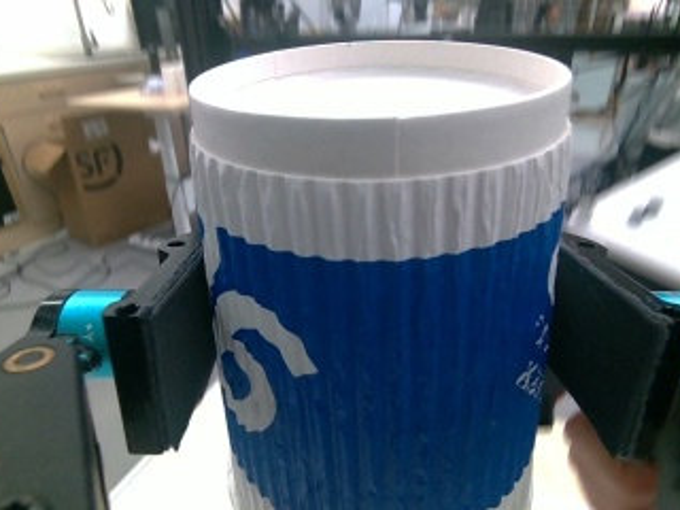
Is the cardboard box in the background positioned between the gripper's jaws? No, the cardboard box is not between the gripper's jaws.
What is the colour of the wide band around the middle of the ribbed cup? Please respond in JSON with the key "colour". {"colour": "blue"}
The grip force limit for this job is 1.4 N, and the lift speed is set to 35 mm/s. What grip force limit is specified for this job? 1.4 N
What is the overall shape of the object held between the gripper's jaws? Roughly cylindrical
How far away does point 115,120 sit from the point where this was shot? In millimetres, please. No need to be exact. 2188 millimeters
